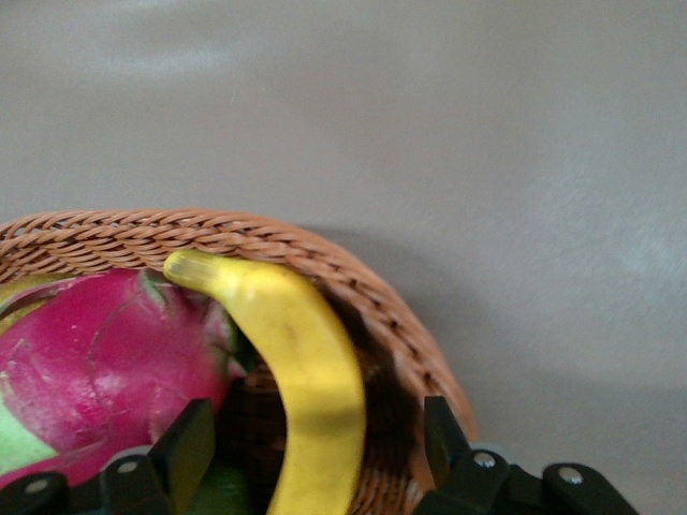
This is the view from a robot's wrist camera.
Query: Which lateral direction should the end effector move to line up with the basket at pixel x=354, y=295?
A. left
B. right
Result: B. right
Query: Which way in the image, up or down, should the robot move the banana at pixel x=306, y=374 to put it at the basket at pixel x=354, y=295?
A. down
B. up
Result: B. up
